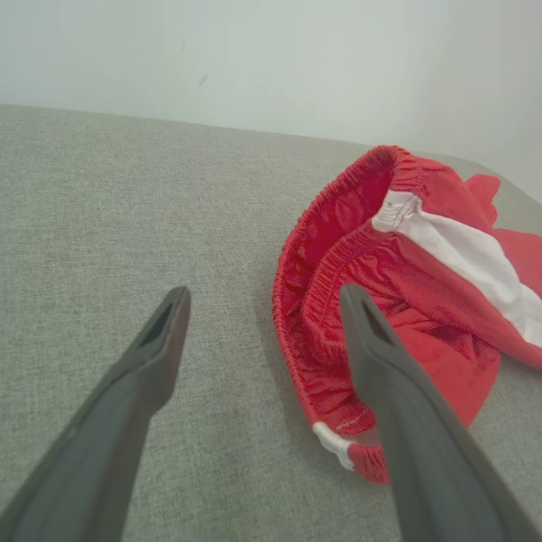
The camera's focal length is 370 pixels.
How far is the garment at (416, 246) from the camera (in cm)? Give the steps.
Actual size: about 14.5 cm
Opposite edges: (376, 147), (480, 406)
Size in the image = sqrt((480 - 376)^2 + (406 - 147)^2) = 279 px
Distance = focal length * actual size / size in the image = 370 * 14.5 / 279 = 19.2 cm
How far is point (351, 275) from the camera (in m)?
0.203
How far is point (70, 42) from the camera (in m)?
0.425
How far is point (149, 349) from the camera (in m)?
0.083
